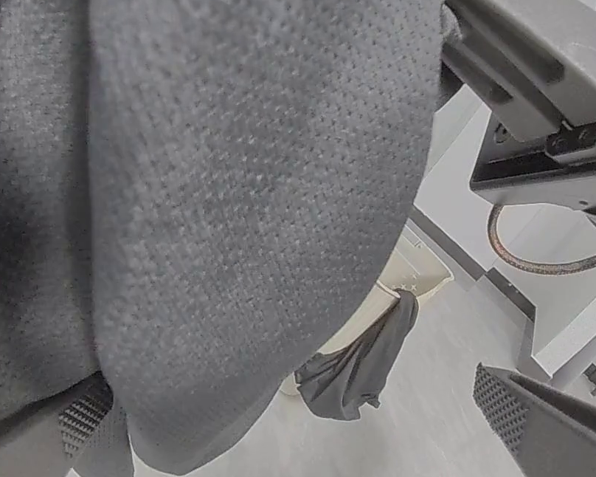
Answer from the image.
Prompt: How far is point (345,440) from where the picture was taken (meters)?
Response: 0.792 meters

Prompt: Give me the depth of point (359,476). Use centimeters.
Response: 73.3 centimeters

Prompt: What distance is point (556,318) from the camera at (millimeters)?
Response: 1721 millimeters

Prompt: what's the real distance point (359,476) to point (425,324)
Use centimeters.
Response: 81.8 centimeters

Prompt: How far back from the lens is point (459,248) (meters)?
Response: 2.340 meters

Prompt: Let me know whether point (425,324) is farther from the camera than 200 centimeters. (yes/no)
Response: no

